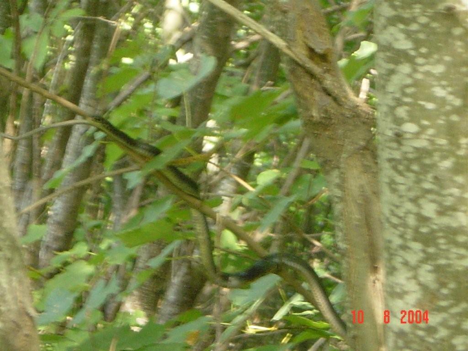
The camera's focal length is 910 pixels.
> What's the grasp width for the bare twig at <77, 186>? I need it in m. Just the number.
0.01
